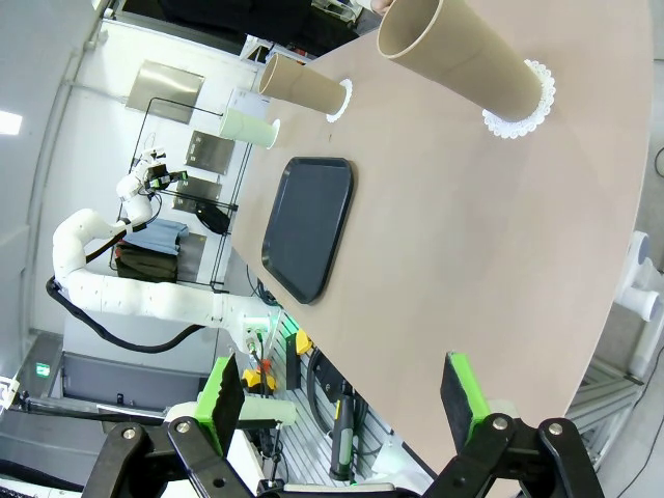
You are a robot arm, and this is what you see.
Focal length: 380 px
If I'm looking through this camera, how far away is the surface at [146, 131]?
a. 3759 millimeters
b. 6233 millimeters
a. 3759 millimeters
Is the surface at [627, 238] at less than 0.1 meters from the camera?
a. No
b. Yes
a. No
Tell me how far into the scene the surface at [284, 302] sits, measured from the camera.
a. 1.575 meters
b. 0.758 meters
b. 0.758 meters
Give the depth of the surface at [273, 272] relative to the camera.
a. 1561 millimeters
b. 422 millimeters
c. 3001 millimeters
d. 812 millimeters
d. 812 millimeters
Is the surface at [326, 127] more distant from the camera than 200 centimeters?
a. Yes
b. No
b. No
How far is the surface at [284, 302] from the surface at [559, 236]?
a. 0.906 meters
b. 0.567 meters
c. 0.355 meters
b. 0.567 meters
